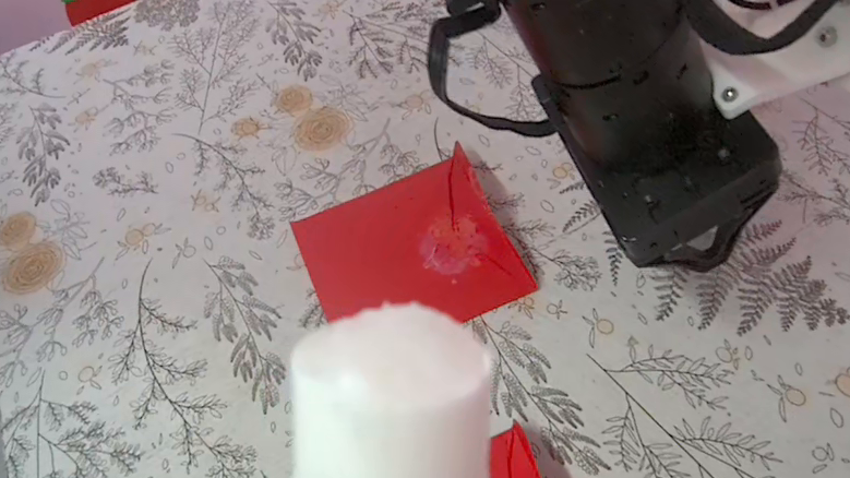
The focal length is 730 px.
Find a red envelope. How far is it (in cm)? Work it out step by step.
Location: (411, 245)
Opposite edges: (319, 300), (495, 219)
Span in pixels = sqrt((495 - 319)**2 + (300 - 219)**2) = 194 px
Real span ~ 11.1 cm
Distance from the camera = focal length * real span / span in pixels = 730 * 11.1 / 194 = 41.8 cm
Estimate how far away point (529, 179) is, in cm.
44.8
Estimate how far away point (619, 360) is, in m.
0.36
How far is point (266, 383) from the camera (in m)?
0.39
